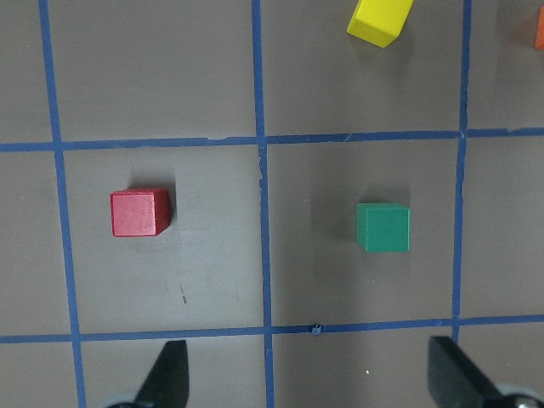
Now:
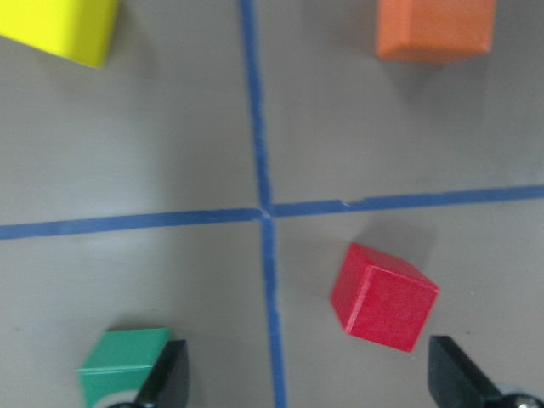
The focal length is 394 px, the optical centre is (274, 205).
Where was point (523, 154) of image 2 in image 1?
out of view
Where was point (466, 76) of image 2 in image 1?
out of view
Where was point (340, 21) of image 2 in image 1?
out of view
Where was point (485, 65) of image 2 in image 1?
out of view
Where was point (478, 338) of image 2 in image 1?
out of view
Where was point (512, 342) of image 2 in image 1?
out of view
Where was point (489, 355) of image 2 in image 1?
out of view
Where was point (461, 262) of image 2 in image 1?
out of view
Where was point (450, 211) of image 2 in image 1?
out of view
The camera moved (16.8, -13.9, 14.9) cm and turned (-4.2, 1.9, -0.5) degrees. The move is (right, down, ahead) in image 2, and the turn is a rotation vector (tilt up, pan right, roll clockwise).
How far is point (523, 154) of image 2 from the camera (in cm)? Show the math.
Same point in image 1: out of view, so can't triangulate
Depth: about 32.1 cm
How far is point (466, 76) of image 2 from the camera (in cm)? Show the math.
Same point in image 1: out of view, so can't triangulate
Depth: about 30.2 cm
